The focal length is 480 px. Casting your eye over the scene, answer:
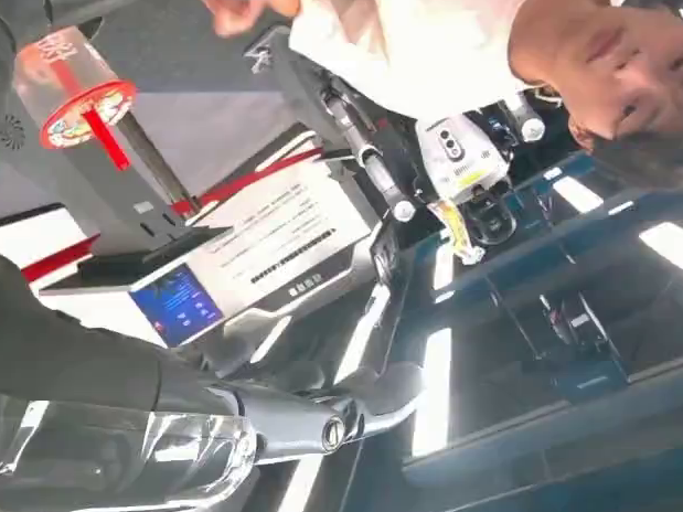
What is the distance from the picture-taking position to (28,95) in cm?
38.6

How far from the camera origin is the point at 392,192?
2023 millimetres

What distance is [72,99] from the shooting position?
1.245 feet

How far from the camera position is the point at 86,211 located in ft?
4.079

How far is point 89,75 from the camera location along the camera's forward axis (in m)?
0.386

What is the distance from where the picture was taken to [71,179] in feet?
3.993

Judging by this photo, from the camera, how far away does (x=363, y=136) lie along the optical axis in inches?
79.85
